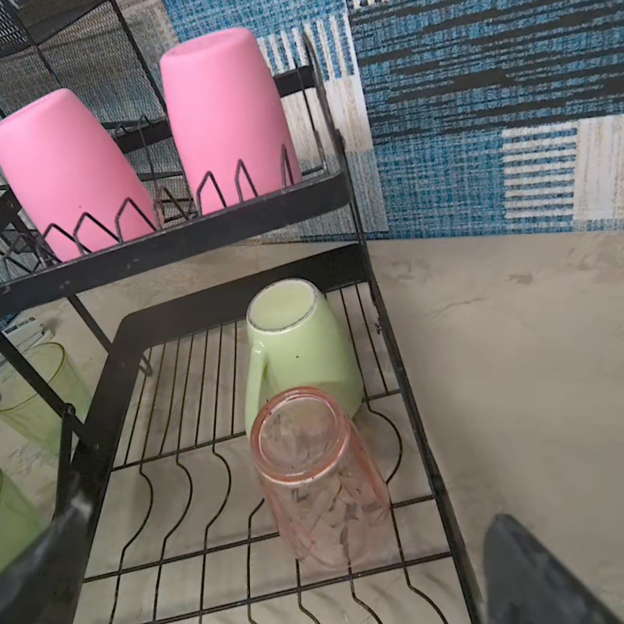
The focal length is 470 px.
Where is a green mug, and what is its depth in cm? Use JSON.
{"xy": [299, 341], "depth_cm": 34.3}
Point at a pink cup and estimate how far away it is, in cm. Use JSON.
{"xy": [225, 106], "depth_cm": 27.7}
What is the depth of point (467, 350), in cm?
43.9
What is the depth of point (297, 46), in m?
0.530
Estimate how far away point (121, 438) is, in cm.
47.5
